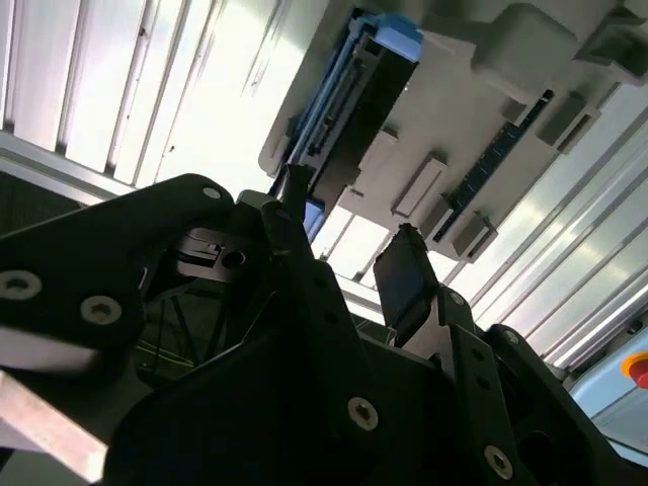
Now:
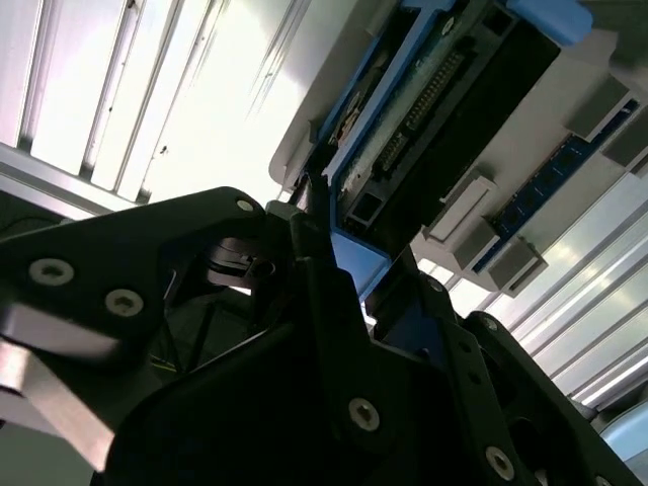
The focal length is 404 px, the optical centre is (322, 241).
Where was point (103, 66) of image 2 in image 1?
[122, 82]
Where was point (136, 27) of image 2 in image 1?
[146, 50]
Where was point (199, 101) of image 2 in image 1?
[199, 107]
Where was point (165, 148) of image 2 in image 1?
[173, 147]
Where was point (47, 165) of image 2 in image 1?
[78, 165]
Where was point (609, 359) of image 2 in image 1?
[572, 322]
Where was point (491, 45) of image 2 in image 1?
[373, 62]
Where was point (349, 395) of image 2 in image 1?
on the gripper
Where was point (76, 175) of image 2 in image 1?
[102, 173]
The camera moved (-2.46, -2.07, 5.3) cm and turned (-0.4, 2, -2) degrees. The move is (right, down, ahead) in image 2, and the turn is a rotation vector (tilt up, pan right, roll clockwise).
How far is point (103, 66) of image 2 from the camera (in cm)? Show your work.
Same point in image 1: (122, 82)
Lens distortion: small
With the camera's turn undone = (122, 82) rotated by (0.4, -2, 2) degrees = (109, 69)
Shift in x = 109 − 103 = 6 px, too small to triangulate
Depth by eye ≈ 23.6 cm
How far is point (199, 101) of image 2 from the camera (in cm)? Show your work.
Same point in image 1: (199, 107)
Lens distortion: small
With the camera's turn undone = (199, 107) rotated by (0.4, -2, 2) degrees = (188, 98)
Shift in x = 188 − 199 = -11 px
Pixels from centre = 188 − 322 = -134 px
Depth = (focal length × move right − pixels from centre × move ahead) ÷ shift = (404 × (-2.46) − (-134) × 5.3) ÷ (-11) = (-993.84 − (-710.2)) ÷ (-11) = -283.64 ÷ (-11) = 25.8 cm
